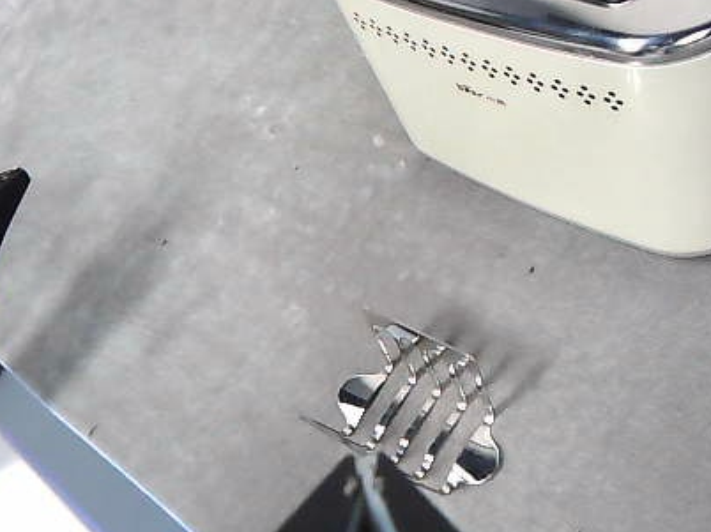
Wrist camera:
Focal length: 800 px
Query: Lateral offset direction of the toaster @ (618, 76) relative to the TCP: left or right?
Result: Right!
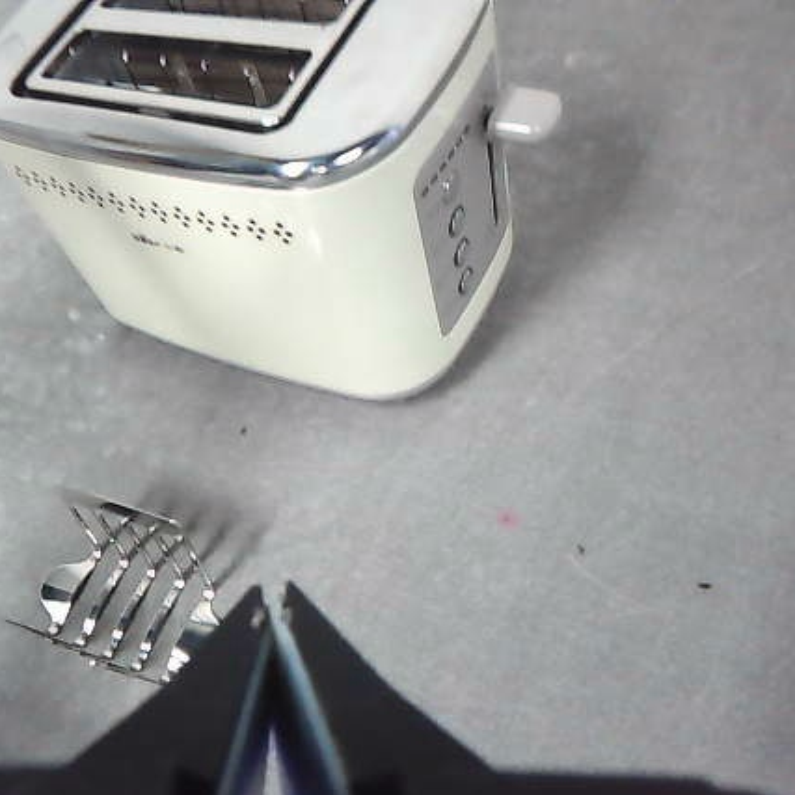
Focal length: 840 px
Query: Lateral offset direction of the rack @ (120, 587) relative to the TCP: left or right?
Result: Left!
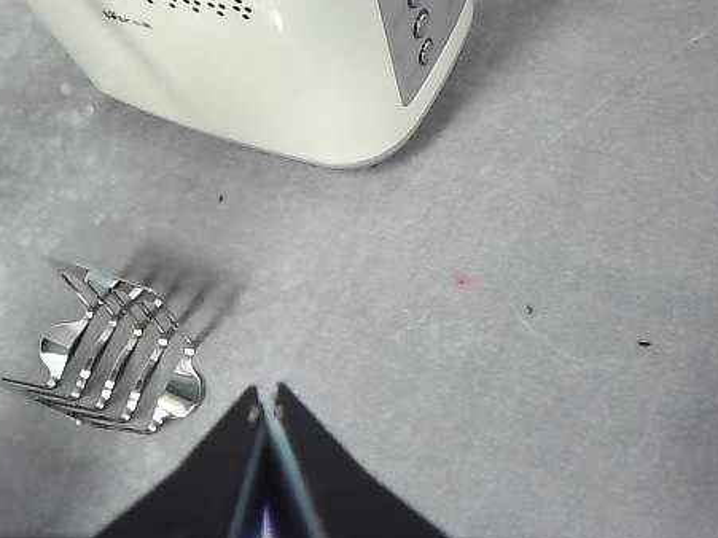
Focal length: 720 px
Query: Lateral offset direction of the rack @ (118, 357) relative to the TCP: left or right?
Result: Left!
